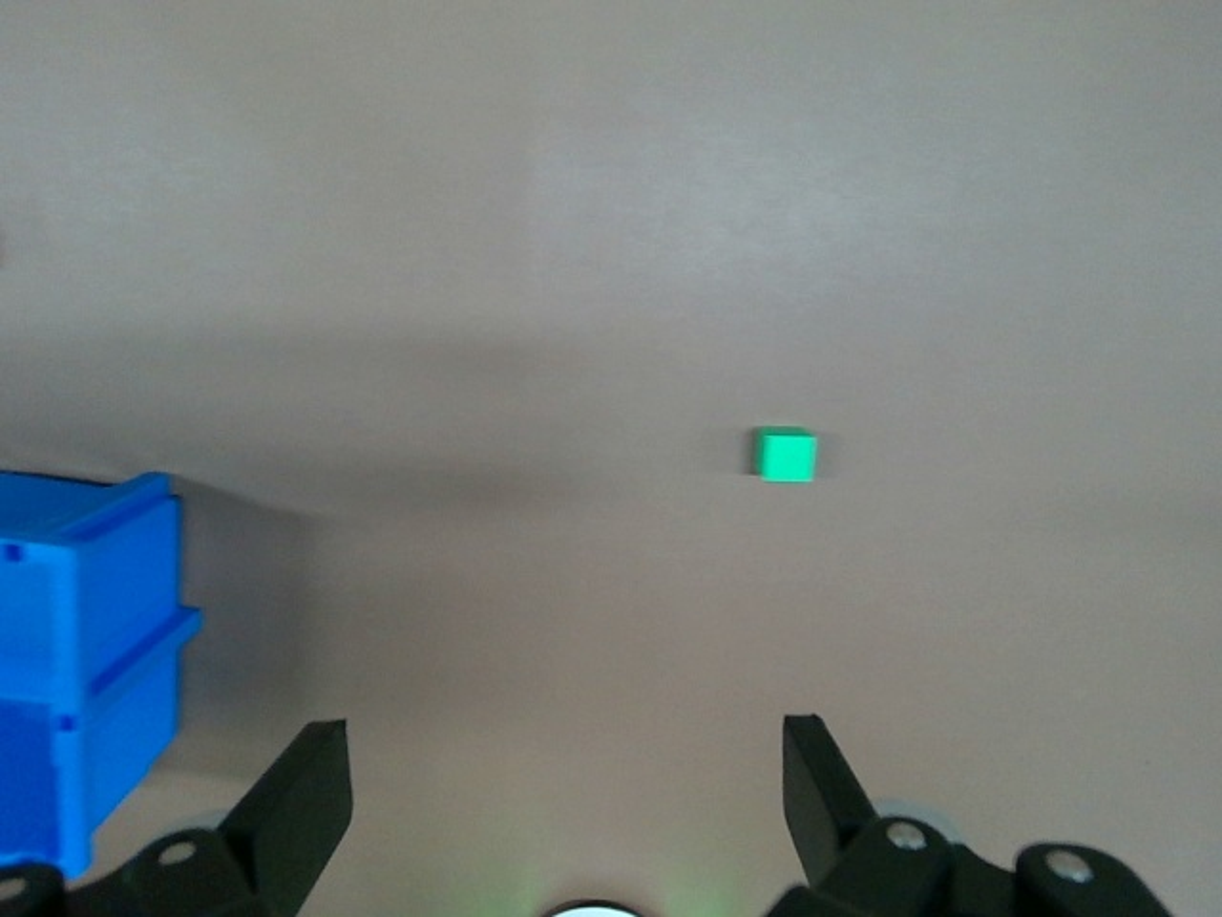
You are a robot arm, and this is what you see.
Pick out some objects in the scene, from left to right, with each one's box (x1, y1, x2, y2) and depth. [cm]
1. blue plastic bin: [0, 472, 200, 877]; 49.4 cm
2. green cube: [756, 426, 817, 483]; 55.1 cm

